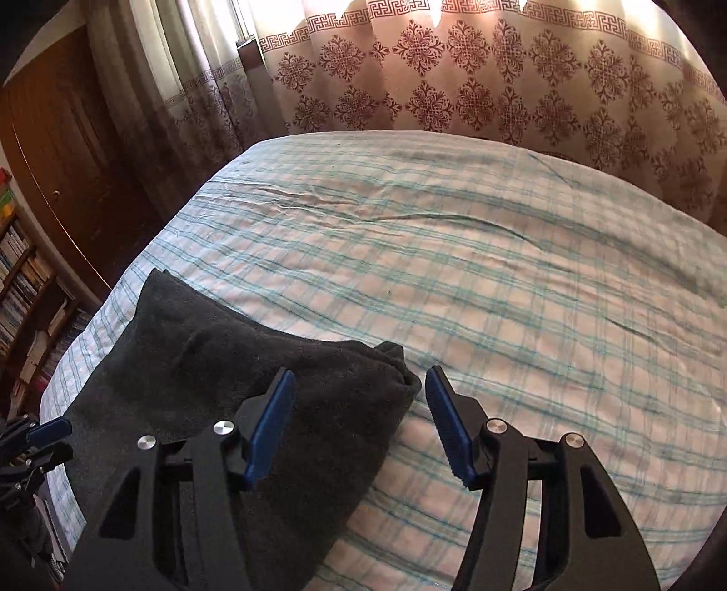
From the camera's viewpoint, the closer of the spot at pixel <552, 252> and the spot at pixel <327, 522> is the spot at pixel <327, 522>.
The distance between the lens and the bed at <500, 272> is 0.233 meters.
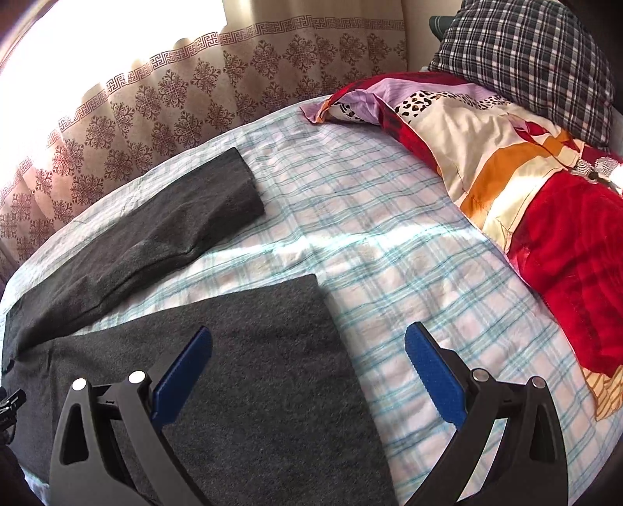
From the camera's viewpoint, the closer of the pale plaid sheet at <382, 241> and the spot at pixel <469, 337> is the spot at pixel <469, 337>.
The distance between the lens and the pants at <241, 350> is 0.159 meters.
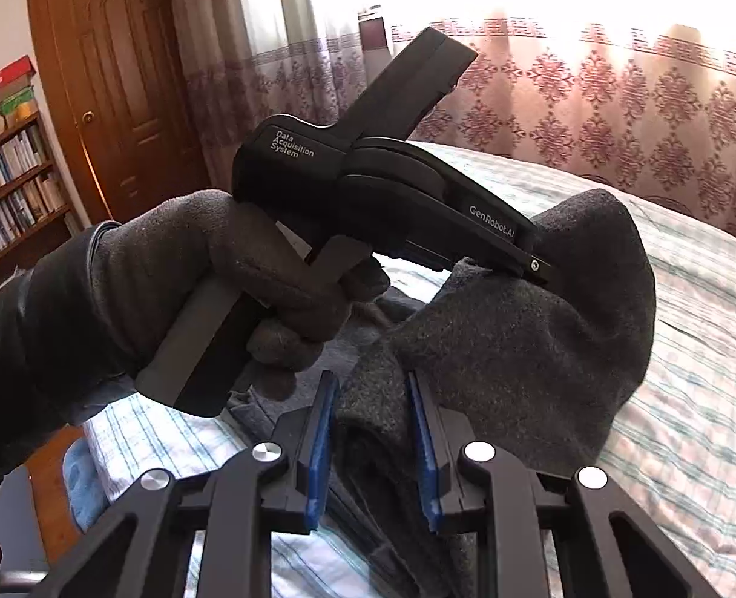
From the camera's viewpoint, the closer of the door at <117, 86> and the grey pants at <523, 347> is the grey pants.
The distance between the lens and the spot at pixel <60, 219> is 1.455 meters.
